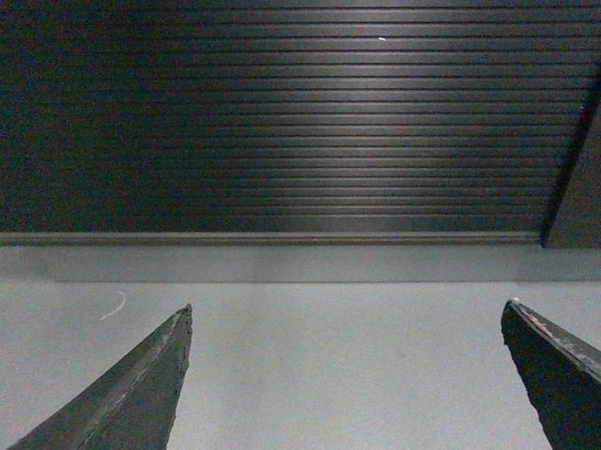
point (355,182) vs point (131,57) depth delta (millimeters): 135
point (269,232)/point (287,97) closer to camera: point (287,97)
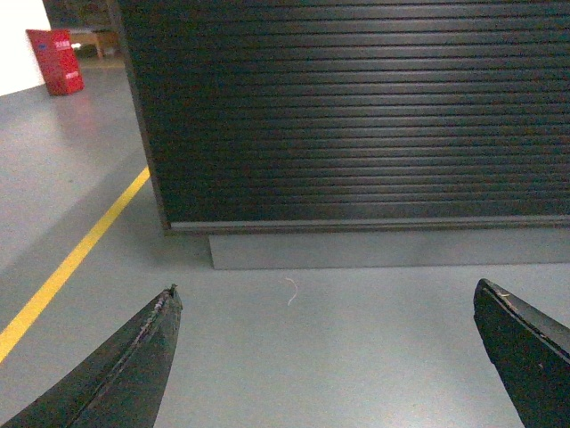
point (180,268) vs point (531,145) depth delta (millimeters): 220
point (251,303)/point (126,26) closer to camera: point (126,26)
